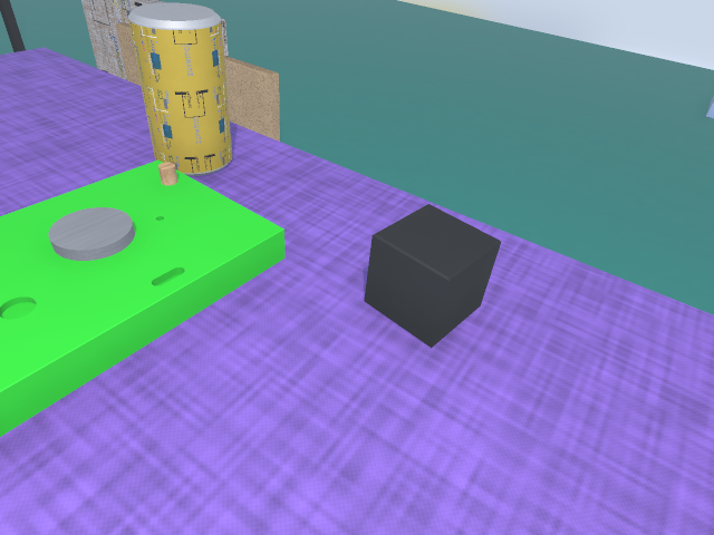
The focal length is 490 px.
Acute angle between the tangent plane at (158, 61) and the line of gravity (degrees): 0
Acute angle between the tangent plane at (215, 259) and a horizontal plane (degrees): 1
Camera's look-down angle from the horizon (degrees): 39
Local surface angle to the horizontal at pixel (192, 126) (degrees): 90
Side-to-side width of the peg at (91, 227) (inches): 2
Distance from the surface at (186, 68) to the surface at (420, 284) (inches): 10
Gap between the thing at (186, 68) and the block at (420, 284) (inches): 8
